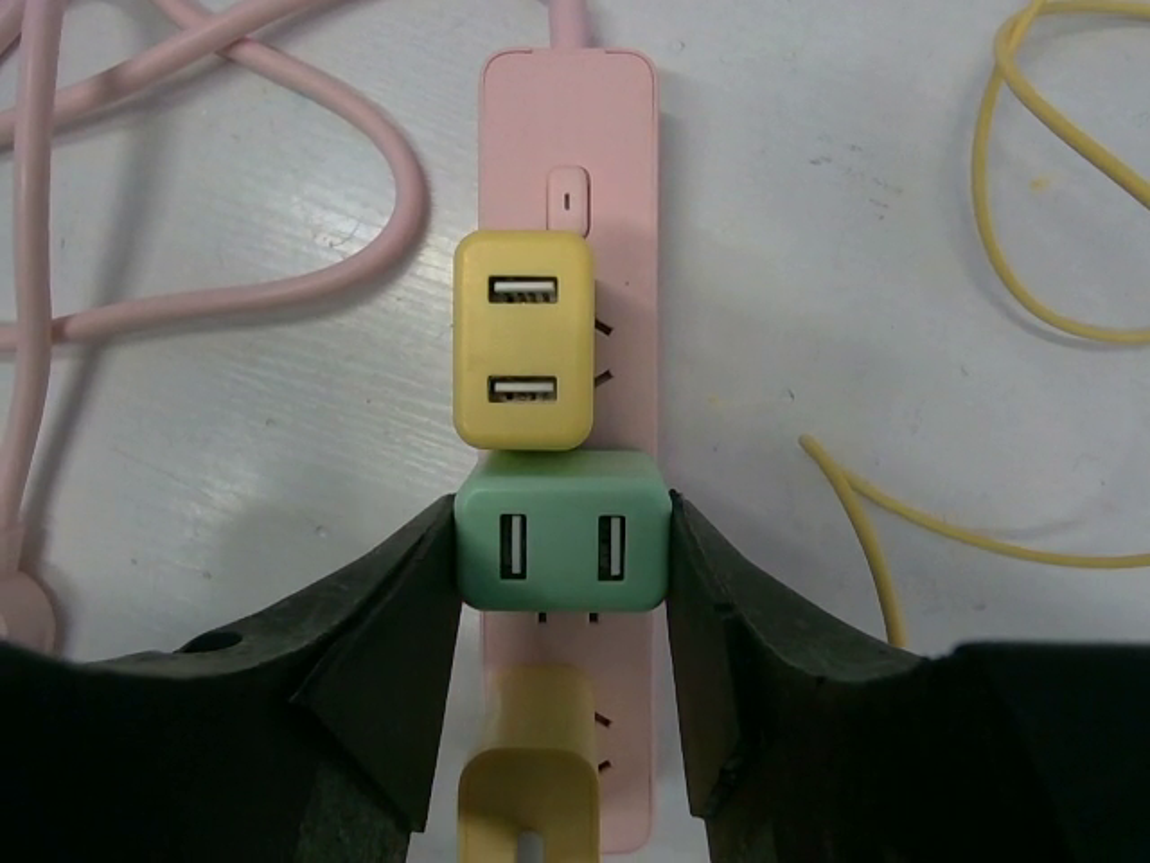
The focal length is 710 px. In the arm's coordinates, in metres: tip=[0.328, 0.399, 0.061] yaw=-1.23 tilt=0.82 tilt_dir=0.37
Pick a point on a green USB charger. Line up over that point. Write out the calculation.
Green USB charger: pixel (561, 531)
Spot straight below the gripper: (564, 515)
Offset right in the image ≈ 0.001 m
Offset up in the image ≈ 0.001 m
Image right, in the arm's axes = (cos(yaw), sin(yaw)) = (cos(-1.23), sin(-1.23)) = (0.334, -0.942)
Image up, in the arm's axes = (-sin(yaw), cos(yaw)) = (0.942, 0.334)
Move = offset right * image right + offset up * image up = 0.001 * (0.334, -0.942) + 0.001 * (0.942, 0.334) = (0.001, -0.001) m
Goal = tip + move = (0.328, 0.399) + (0.001, -0.001) = (0.329, 0.398) m
Distance to move = sqrt(0.001^2 + (-0.001)^2) = 0.001 m
Already lined up (within 0.02 m)? 0.001 < 0.02, so yes
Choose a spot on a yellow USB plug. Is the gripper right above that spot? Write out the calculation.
Yellow USB plug: pixel (525, 283)
Spot straight below the gripper: (564, 515)
Offset right in the image ≈ -0.005 m
Offset up in the image ≈ 0.044 m
Image right, in the arm's axes = (cos(yaw), sin(yaw)) = (cos(-1.23), sin(-1.23)) = (0.334, -0.942)
Image up, in the arm's axes = (-sin(yaw), cos(yaw)) = (0.942, 0.334)
Move = offset right * image right + offset up * image up = -0.005 * (0.334, -0.942) + 0.044 * (0.942, 0.334) = (0.040, 0.019) m
Goal = tip + move = (0.328, 0.399) + (0.040, 0.019) = (0.368, 0.418) m
Distance to move = sqrt(0.040^2 + 0.019^2) = 0.044 m
Lined up (within 0.02 m)? 0.044 >= 0.02, so no
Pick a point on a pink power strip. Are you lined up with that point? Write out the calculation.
Pink power strip: pixel (568, 117)
Spot straight below the gripper: (564, 515)
Offset right in the image ≈ -0.001 m
Offset up in the image ≈ 0.088 m
Image right, in the arm's axes = (cos(yaw), sin(yaw)) = (cos(-1.23), sin(-1.23)) = (0.334, -0.942)
Image up, in the arm's axes = (-sin(yaw), cos(yaw)) = (0.942, 0.334)
Move = offset right * image right + offset up * image up = -0.001 * (0.334, -0.942) + 0.088 * (0.942, 0.334) = (0.083, 0.030) m
Goal = tip + move = (0.328, 0.399) + (0.083, 0.030) = (0.411, 0.429) m
Distance to move = sqrt(0.083^2 + 0.030^2) = 0.088 m
Lined up (within 0.02 m)? 0.088 >= 0.02, so no
